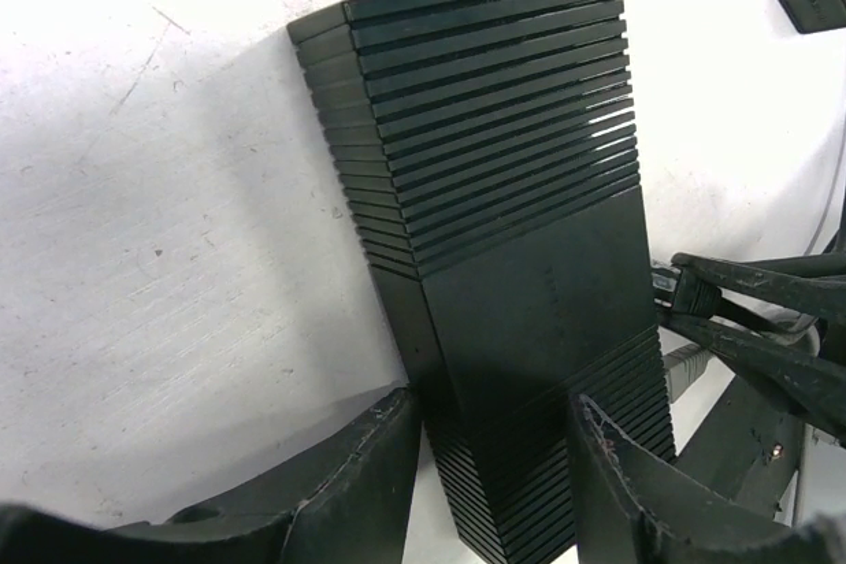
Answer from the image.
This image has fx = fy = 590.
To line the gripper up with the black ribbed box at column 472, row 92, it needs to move 0.3 cm left.
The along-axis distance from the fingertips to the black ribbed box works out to 2.7 cm.
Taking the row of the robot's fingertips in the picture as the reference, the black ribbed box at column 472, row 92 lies above it.
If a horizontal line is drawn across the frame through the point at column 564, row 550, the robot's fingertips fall above it.
